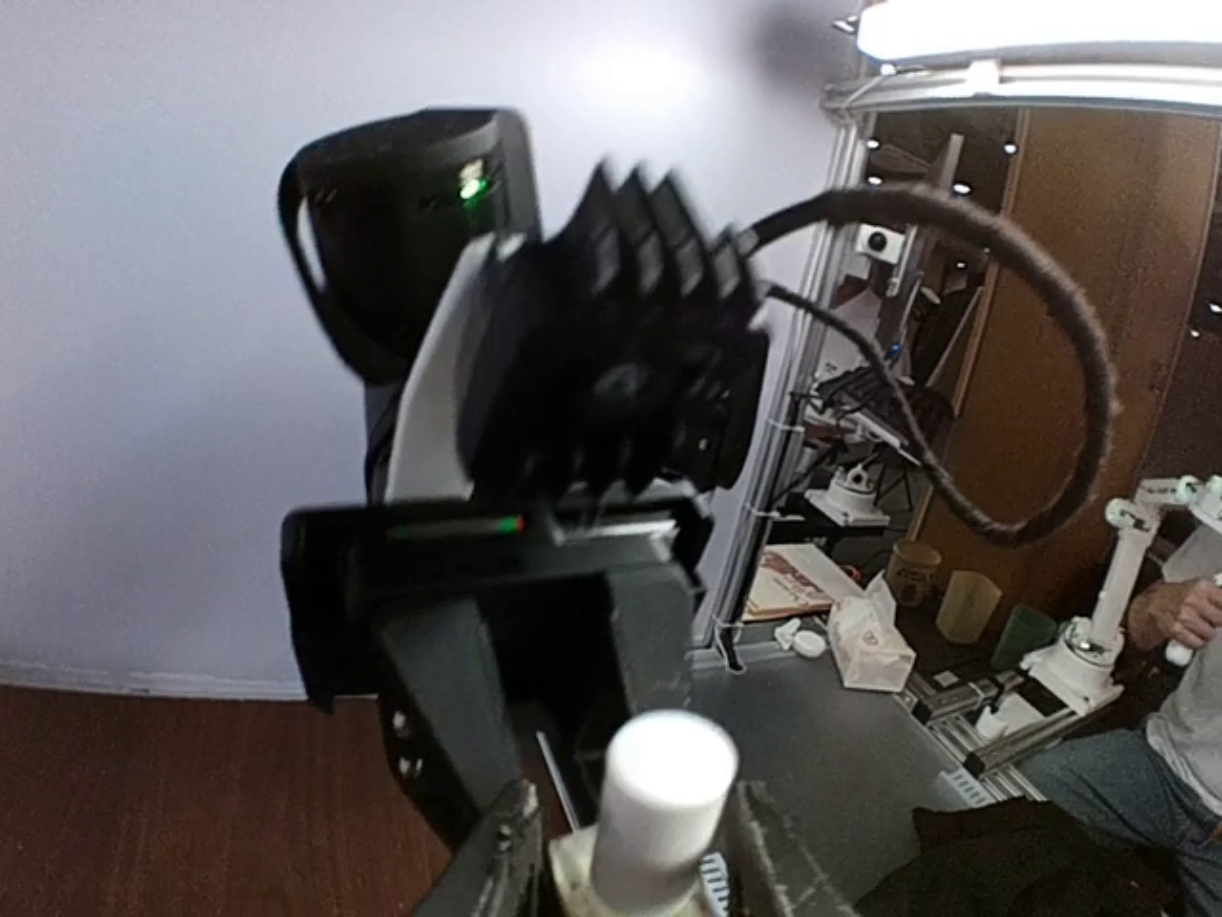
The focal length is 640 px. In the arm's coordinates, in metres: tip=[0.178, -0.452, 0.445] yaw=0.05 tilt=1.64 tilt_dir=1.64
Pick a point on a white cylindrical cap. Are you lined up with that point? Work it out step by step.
White cylindrical cap: pixel (673, 763)
Going straight down, the gripper lands: below the picture
Offset right in the picture ≈ 0.000 m
Offset up in the picture ≈ -0.014 m, after correcting for the viewing angle (in raw pixels, the point is above the landing spot)
Picture right, in the arm's axes = (cos(yaw), sin(yaw)) = (cos(0.05), sin(0.05)) = (0.999, 0.050)
Picture up, in the arm's axes = (-sin(yaw), cos(yaw)) = (-0.050, 0.999)
Move = offset right × picture right + offset up × picture up = 0.000 × (0.999, 0.050) + (-0.014) × (-0.050, 0.999) = (0.001, -0.014) m
New position = tip + move = (0.178, -0.452) + (0.001, -0.014) = (0.179, -0.466) m
Length of the move = √(0.001² + (-0.014)²) = 0.014 m
Lined up (within 0.02 m)? 0.014 < 0.02, so yes
